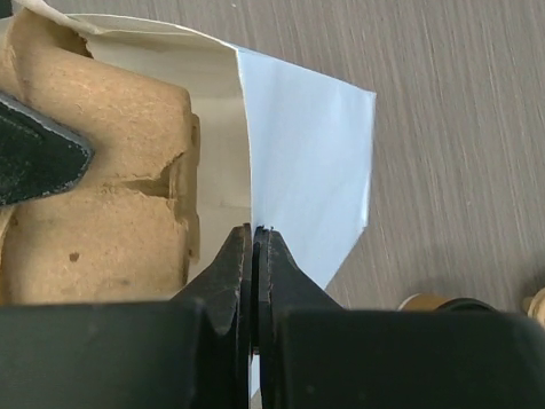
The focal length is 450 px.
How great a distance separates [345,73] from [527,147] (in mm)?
226

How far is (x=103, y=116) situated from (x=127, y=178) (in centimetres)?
1.8

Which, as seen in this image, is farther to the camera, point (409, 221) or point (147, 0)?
point (409, 221)

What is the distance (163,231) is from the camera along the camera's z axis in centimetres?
12.9

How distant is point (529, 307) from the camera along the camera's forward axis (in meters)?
0.47

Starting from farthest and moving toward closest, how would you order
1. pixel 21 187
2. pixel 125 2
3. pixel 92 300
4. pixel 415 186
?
1. pixel 415 186
2. pixel 125 2
3. pixel 92 300
4. pixel 21 187

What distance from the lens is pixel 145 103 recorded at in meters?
0.12

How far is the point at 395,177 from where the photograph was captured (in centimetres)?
48.7

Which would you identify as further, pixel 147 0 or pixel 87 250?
pixel 147 0

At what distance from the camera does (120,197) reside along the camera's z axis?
0.415 ft

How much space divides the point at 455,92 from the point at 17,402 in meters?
0.53

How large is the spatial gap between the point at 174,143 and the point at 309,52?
373mm

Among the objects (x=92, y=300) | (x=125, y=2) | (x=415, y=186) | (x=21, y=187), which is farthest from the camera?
(x=415, y=186)

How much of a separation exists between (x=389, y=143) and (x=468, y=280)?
177mm

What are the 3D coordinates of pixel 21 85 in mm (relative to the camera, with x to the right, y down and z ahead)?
(-64, -30, 111)

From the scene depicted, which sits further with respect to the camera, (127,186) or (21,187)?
(127,186)

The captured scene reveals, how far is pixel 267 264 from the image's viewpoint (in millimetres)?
108

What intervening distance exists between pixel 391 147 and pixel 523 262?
0.20m

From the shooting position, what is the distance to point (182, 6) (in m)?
0.45

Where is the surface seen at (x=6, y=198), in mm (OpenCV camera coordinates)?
(-63, -1, 104)

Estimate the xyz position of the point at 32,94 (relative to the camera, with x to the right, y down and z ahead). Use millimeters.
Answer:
(-62, -29, 114)

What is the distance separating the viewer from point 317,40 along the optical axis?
468 mm

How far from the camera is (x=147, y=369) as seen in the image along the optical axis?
0.106 ft
